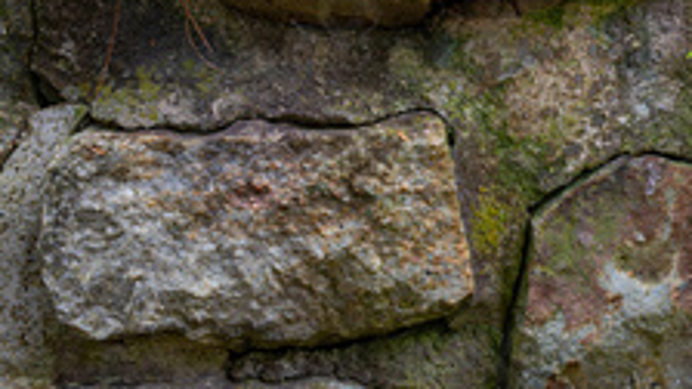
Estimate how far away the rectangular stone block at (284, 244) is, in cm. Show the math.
Endpoints: (39, 247), (466, 228)
True size ≈ 27.9 cm
Size in the image = √((466 - 39)² + (247 - 228)²) = 427 px
Focal length ≈ 2080 px
Depth = focal length · true size / size in the image = 2080 · 27.9 / 427 = 135.9 cm
